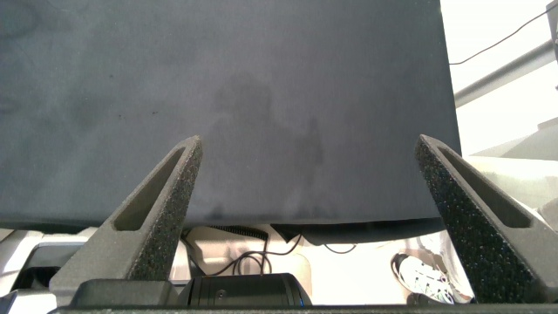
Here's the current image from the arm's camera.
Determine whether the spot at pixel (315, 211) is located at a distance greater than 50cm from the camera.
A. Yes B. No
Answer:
B
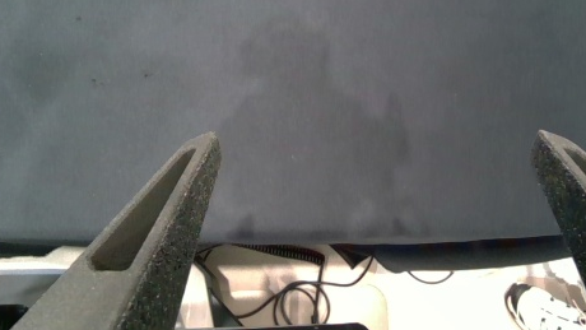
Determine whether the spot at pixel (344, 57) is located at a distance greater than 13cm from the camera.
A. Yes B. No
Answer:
A
